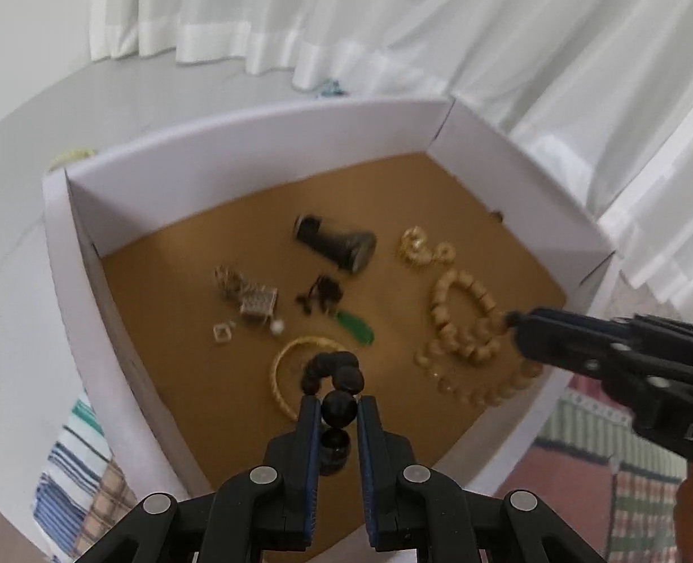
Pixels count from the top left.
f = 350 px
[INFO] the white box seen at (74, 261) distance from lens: 5.3 in
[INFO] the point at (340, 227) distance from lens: 13.1 in
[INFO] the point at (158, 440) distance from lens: 4.3 in
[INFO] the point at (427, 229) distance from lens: 14.6 in
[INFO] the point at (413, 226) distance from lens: 14.4 in
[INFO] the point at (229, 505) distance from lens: 2.4 in
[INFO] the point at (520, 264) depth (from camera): 15.3 in
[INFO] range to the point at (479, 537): 2.3 in
